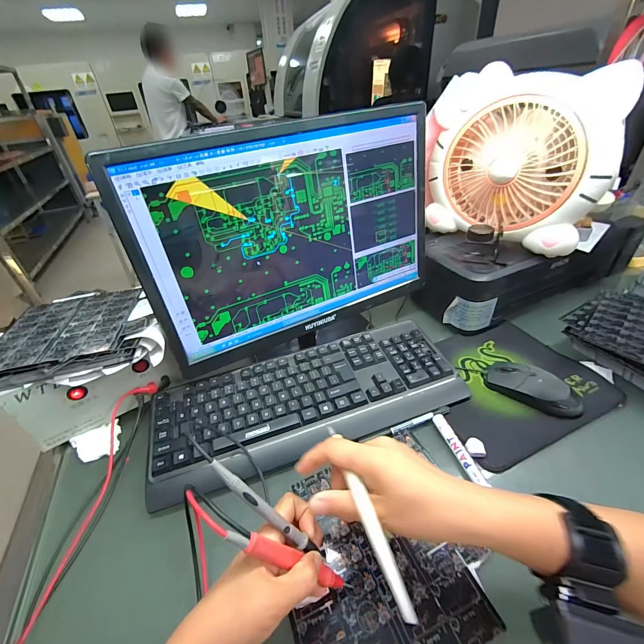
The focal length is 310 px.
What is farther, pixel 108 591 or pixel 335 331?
pixel 335 331

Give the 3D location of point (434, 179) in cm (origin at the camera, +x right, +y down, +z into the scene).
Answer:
(20.9, -26.9, 57.6)

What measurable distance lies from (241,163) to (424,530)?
41.1 centimetres

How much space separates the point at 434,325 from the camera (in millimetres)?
608

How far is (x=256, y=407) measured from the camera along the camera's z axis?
1.422ft

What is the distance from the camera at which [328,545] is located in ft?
1.087

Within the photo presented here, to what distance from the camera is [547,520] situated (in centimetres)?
24.0

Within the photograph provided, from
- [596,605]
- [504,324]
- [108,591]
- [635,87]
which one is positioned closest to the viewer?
[596,605]

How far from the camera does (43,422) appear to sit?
1.325 ft

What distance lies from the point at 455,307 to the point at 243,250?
37.2 centimetres

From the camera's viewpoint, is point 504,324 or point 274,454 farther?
point 504,324

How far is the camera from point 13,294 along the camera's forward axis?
0.445 meters

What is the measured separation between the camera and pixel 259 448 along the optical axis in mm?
398

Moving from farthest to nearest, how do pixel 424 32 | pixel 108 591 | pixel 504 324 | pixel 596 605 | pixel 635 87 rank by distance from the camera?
1. pixel 424 32
2. pixel 504 324
3. pixel 635 87
4. pixel 108 591
5. pixel 596 605

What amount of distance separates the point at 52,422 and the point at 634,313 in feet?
2.882

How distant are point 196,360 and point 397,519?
326 mm

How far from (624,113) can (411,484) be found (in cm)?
53.2

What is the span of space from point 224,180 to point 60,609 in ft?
1.557

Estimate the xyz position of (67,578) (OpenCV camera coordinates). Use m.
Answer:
(-0.261, 0.261, 0.323)

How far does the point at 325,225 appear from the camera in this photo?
1.477 feet

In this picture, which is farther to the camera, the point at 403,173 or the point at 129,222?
the point at 403,173

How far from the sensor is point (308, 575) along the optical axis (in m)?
0.257

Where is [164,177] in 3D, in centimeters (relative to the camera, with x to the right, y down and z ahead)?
(-17.9, -16.5, 34.0)
